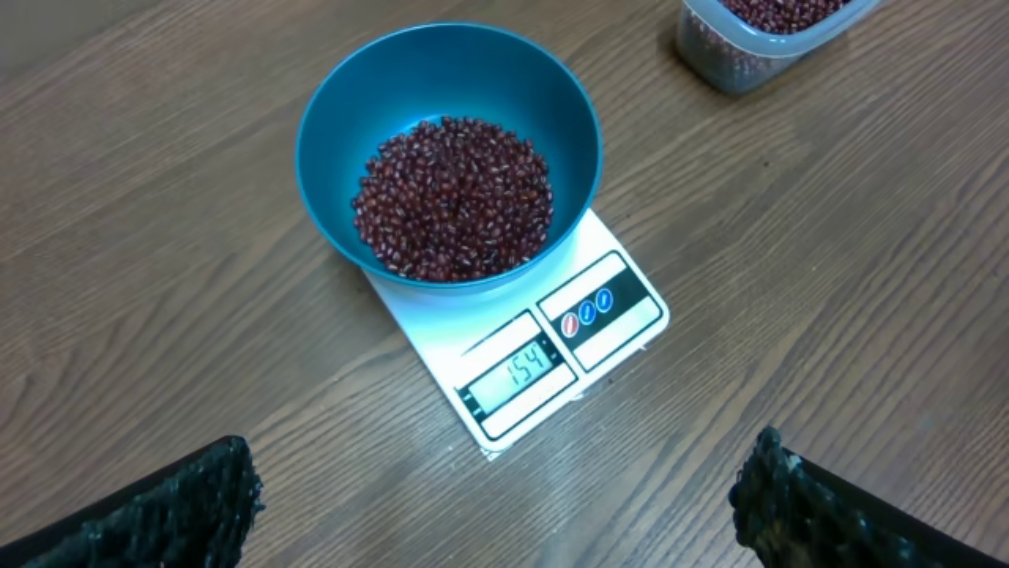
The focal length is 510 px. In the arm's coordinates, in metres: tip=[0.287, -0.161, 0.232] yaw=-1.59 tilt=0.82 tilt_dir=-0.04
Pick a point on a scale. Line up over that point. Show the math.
Scale: pixel (607, 324)
Going straight down, the gripper lands at: (496, 477)
Offset right in the picture ≈ 0.071 m
Offset up in the picture ≈ 0.094 m
Picture right, in the arm's axes = (cos(yaw), sin(yaw)) = (cos(-1.59), sin(-1.59)) = (-0.019, -1.000)
Picture up, in the arm's axes = (-sin(yaw), cos(yaw)) = (1.000, -0.019)
Move = offset right × picture right + offset up × picture up = 0.071 × (-0.019, -1.000) + 0.094 × (1.000, -0.019) = (0.093, -0.073) m
New position = tip + move = (0.287, -0.161) + (0.093, -0.073) = (0.380, -0.234) m
Distance to move = √(0.093² + (-0.073)²) = 0.118 m
Lined up already (within 0.02 m)? 0.118 ≥ 0.02, so no
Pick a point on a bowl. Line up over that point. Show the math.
Bowl: pixel (473, 71)
Going straight down, the gripper lands at: (496, 477)
Offset right in the picture ≈ -0.019 m
Offset up in the picture ≈ 0.245 m
Picture right, in the arm's axes = (cos(yaw), sin(yaw)) = (cos(-1.59), sin(-1.59)) = (-0.019, -1.000)
Picture up, in the arm's axes = (-sin(yaw), cos(yaw)) = (1.000, -0.019)
Move = offset right × picture right + offset up × picture up = -0.019 × (-0.019, -1.000) + 0.245 × (1.000, -0.019) = (0.245, 0.014) m
New position = tip + move = (0.287, -0.161) + (0.245, 0.014) = (0.532, -0.147) m
Distance to move = √(0.245² + 0.014²) = 0.245 m
Lined up already (within 0.02 m)? 0.245 ≥ 0.02, so no
